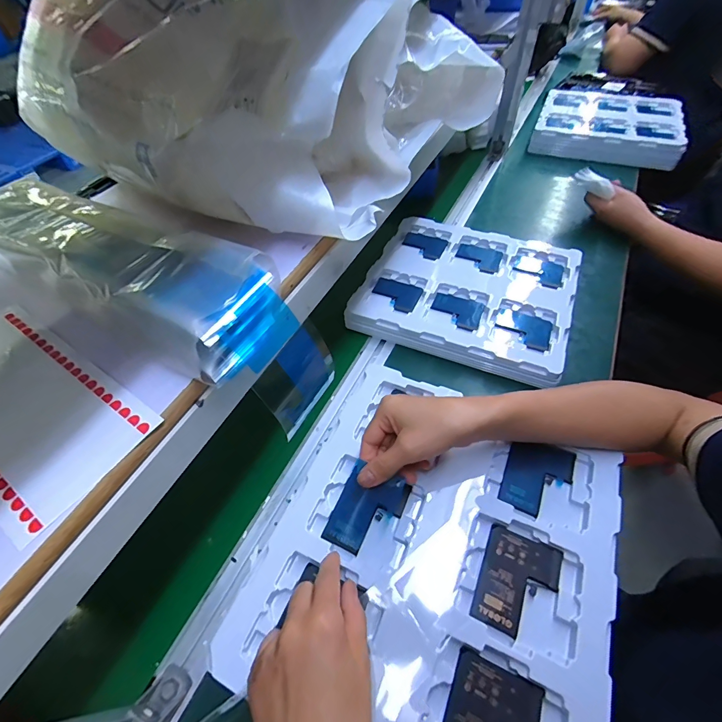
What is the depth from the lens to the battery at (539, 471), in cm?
36.7
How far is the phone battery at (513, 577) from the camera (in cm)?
30.9
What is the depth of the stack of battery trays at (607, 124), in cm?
92.3
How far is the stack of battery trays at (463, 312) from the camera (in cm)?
60.8
